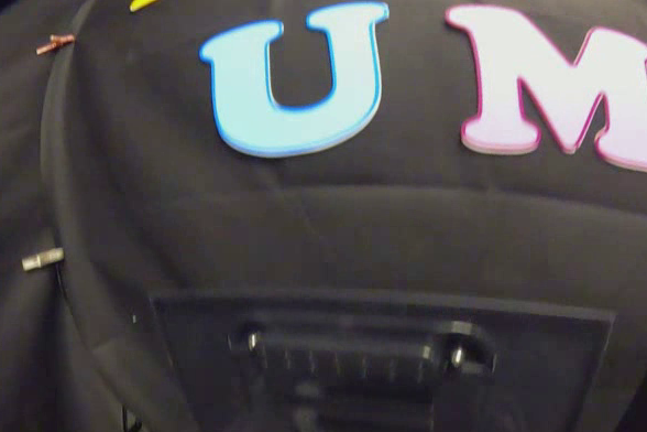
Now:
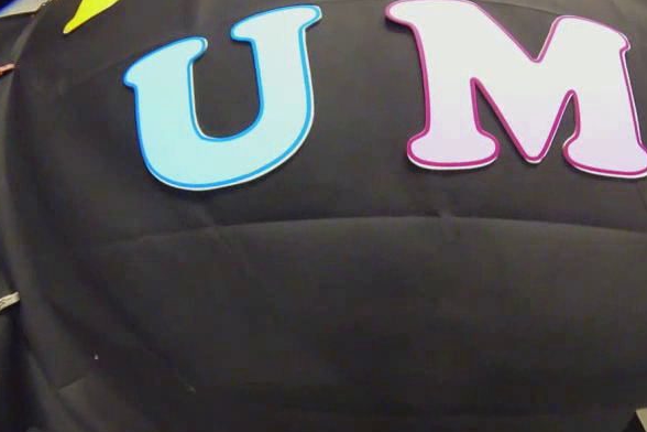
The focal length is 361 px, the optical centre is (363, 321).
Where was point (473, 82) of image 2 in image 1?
[520, 79]
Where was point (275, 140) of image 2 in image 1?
[344, 116]
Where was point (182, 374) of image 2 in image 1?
[226, 331]
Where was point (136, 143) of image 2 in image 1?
[210, 111]
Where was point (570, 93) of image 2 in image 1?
[601, 94]
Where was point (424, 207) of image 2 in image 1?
[473, 182]
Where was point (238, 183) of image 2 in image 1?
[307, 152]
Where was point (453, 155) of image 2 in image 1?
[501, 140]
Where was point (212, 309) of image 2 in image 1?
[268, 267]
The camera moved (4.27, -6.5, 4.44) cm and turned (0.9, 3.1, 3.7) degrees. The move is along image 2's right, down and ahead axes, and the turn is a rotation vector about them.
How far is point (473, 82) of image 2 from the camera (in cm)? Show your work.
In image 1: (520, 79)
Lens distortion: too large to triangulate
Depth by eye ≈ 34.9 cm
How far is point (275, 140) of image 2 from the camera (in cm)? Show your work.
In image 1: (344, 116)
Lens distortion: too large to triangulate
Depth by eye ≈ 41.9 cm
